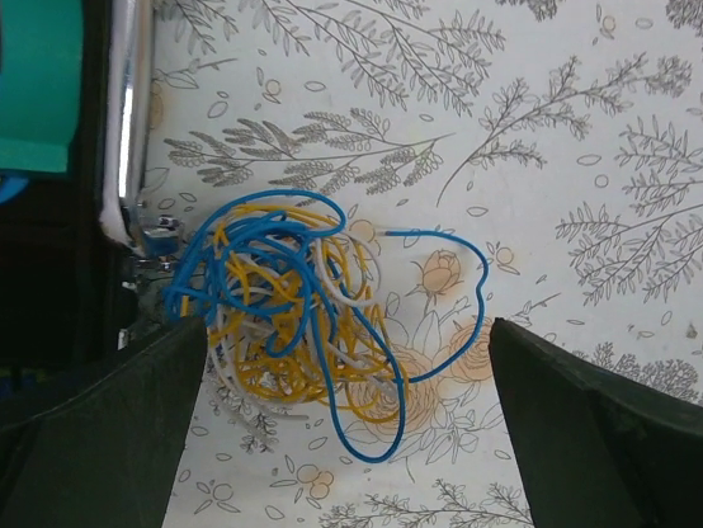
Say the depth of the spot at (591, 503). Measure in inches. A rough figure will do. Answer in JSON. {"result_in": 3}
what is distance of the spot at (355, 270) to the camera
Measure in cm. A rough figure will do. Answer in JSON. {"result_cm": 18}
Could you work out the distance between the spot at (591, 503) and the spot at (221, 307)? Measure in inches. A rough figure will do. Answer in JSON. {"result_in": 5}
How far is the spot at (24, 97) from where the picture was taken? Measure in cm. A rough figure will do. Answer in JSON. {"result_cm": 16}
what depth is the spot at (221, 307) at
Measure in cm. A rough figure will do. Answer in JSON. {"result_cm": 17}
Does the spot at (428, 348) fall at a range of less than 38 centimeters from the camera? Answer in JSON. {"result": true}
